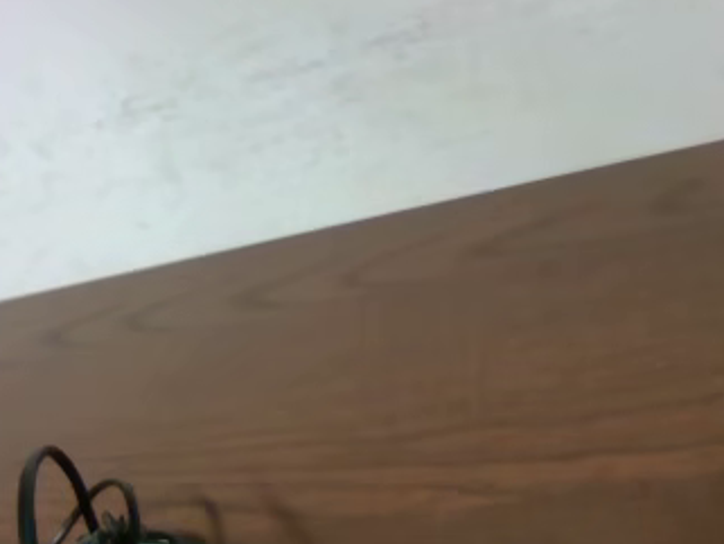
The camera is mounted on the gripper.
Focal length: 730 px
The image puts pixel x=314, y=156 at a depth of 65 cm.
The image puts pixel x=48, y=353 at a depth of 66 cm.
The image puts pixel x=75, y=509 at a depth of 44 cm.
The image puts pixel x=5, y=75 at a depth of 69 cm.
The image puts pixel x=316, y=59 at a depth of 61 cm.
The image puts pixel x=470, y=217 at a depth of 59 cm.
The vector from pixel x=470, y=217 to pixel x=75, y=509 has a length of 34 cm.
